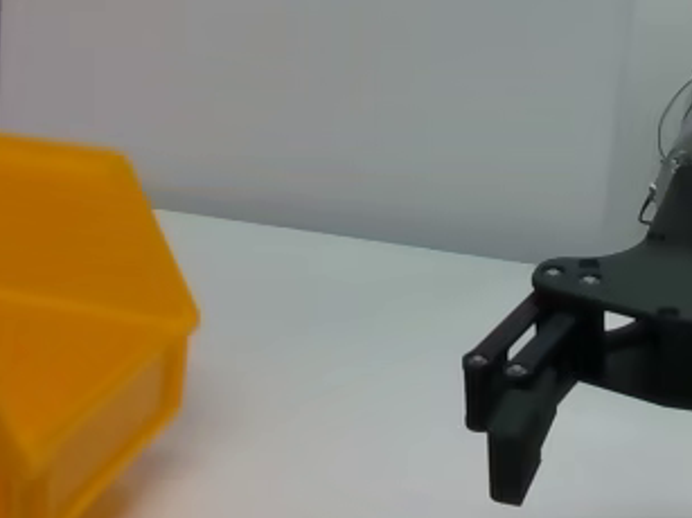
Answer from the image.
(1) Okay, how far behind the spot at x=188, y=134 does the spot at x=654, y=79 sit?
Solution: By about 147.9 centimeters.
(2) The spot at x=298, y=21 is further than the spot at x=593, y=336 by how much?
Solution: 46.6 centimeters farther.
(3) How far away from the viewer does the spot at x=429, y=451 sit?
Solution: Maybe 58.1 centimeters.
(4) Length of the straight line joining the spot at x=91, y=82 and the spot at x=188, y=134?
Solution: My estimate is 7.1 centimeters.
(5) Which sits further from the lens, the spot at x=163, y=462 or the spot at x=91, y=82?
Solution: The spot at x=91, y=82, I'd say.
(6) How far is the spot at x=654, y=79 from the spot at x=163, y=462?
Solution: Just about 196.5 centimeters.
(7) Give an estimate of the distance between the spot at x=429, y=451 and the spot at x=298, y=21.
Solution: 37.1 centimeters or so.
